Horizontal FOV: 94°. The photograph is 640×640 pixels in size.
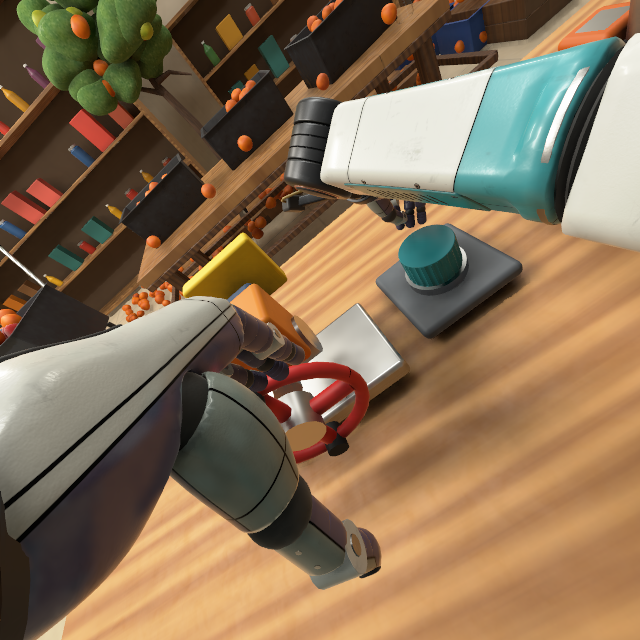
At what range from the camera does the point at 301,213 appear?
2752 millimetres

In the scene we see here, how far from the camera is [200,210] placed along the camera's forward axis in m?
1.980

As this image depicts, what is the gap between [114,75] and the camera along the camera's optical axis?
2352 mm

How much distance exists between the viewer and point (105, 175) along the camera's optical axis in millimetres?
3708

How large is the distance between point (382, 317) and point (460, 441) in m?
0.243

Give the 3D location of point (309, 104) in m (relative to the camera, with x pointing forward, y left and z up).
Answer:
(0.251, 0.009, 0.183)

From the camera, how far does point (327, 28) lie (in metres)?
1.658

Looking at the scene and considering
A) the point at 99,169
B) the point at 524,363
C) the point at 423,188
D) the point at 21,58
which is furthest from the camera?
the point at 99,169

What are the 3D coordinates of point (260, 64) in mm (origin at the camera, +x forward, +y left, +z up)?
(3781, 760, 3263)

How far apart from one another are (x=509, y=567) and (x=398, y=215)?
1.398 ft

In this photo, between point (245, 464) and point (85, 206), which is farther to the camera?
point (85, 206)

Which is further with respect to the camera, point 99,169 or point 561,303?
point 99,169

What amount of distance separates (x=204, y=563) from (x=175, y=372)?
584 mm

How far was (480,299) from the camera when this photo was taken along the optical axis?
1.411 feet

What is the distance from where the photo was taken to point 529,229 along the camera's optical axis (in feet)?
1.564

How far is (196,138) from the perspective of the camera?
4.136 m

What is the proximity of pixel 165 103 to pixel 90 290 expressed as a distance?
284.2cm

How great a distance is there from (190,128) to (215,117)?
2472 millimetres

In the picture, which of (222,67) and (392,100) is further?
(222,67)

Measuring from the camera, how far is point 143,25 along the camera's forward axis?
2156 mm

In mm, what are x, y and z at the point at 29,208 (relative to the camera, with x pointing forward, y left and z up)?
(3503, 3437, 1319)

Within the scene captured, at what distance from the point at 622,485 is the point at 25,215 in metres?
5.191

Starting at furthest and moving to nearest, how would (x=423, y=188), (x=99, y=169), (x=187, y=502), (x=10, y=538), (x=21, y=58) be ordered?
(x=99, y=169)
(x=21, y=58)
(x=187, y=502)
(x=423, y=188)
(x=10, y=538)
